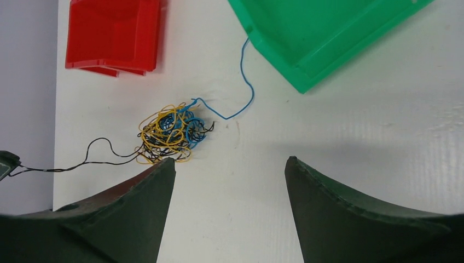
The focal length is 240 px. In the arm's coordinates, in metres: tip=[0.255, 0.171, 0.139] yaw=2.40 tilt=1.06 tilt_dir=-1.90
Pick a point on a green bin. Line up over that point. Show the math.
Green bin: pixel (308, 34)
Where the gripper would land: (300, 154)
Error right in the picture ≈ 0.013 m
Error up in the picture ≈ 0.125 m
Picture right, in the arm's axes = (cos(yaw), sin(yaw)) = (cos(2.40), sin(2.40)) = (-0.737, 0.675)
Picture up, in the arm's axes = (-sin(yaw), cos(yaw)) = (-0.675, -0.737)
Move = error right × picture right + error up × picture up = 0.013 × (-0.737, 0.675) + 0.125 × (-0.675, -0.737) = (-0.094, -0.083) m
Goal = tip + move = (0.255, 0.171) + (-0.094, -0.083) = (0.161, 0.088) m
Length of the move = √((-0.094)² + (-0.083)²) = 0.125 m
Already lined up (within 0.02 m)? 0.125 ≥ 0.02, so no
